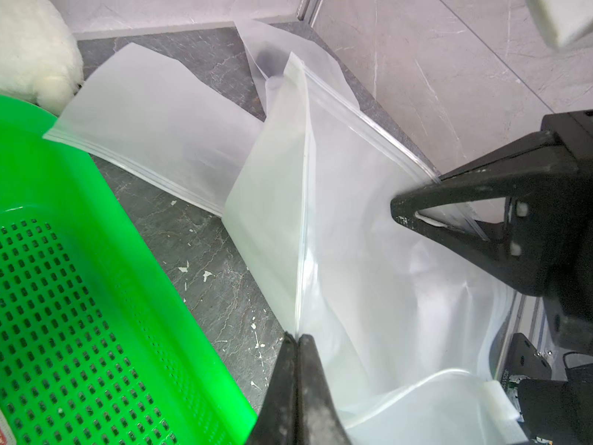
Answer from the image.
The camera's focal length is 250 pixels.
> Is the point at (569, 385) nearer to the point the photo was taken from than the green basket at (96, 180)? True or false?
False.
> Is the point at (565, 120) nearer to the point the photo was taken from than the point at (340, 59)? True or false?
True.
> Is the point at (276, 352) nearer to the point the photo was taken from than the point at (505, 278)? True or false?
False.
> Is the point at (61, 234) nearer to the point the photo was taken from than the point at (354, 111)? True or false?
False.
